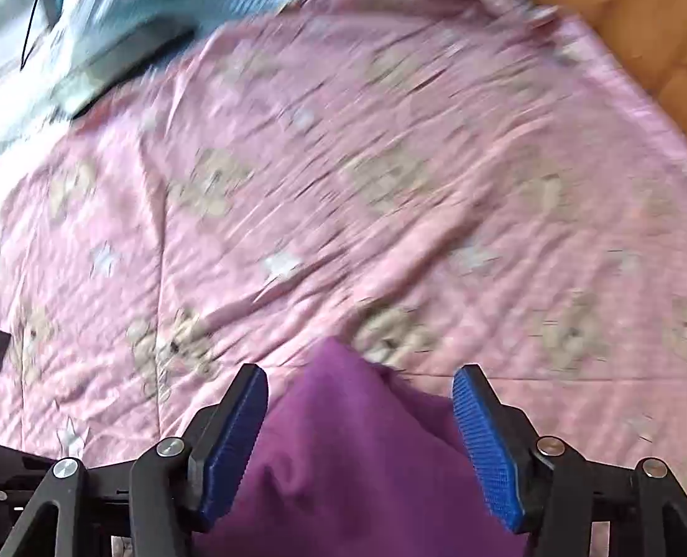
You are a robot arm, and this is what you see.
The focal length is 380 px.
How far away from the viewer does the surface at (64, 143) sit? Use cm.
around 26.1 centimeters

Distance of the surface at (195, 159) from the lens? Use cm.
around 25.5 centimeters

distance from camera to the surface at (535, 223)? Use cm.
around 23.8 centimeters

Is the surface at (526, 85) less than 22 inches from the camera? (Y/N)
Y

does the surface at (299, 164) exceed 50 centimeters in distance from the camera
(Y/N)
N

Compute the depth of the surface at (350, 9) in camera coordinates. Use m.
around 0.319 meters

